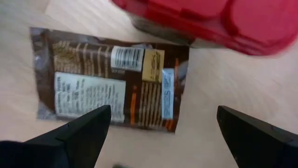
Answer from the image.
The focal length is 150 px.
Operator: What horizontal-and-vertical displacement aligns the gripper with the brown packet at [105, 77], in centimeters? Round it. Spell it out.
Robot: Left by five centimetres; up by two centimetres
